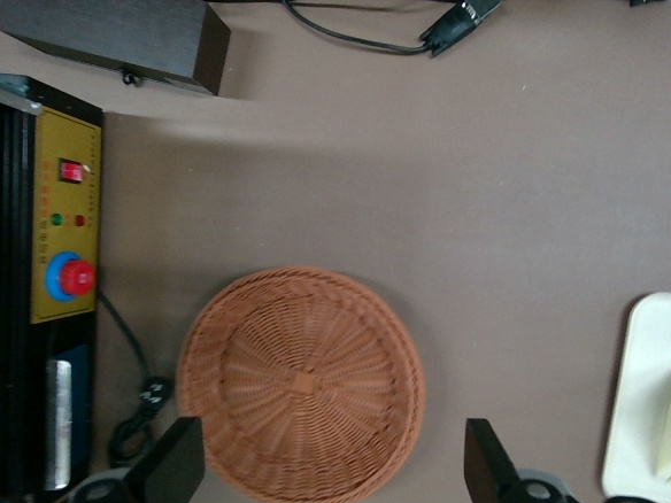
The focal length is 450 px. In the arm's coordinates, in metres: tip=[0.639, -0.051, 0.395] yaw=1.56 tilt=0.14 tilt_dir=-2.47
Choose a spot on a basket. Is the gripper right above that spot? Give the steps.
Basket: pixel (300, 376)
Where the gripper would land: (384, 311)
Gap right in the picture: about -0.107 m
Gap up in the picture: about -0.085 m
Picture right, in the arm's axes = (cos(yaw), sin(yaw)) = (cos(1.56), sin(1.56)) = (0.011, 1.000)
Picture up, in the arm's axes = (-sin(yaw), cos(yaw)) = (-1.000, 0.011)
Move = gap right * picture right + gap up * picture up = -0.107 * (0.011, 1.000) + (-0.085) * (-1.000, 0.011) = (0.084, -0.108) m
New position = tip + move = (0.639, -0.051) + (0.084, -0.108) = (0.723, -0.159) m
Length of the move = sqrt(0.084^2 + (-0.108)^2) = 0.137 m
Lined up (within 0.02 m)? 0.137 >= 0.02, so no
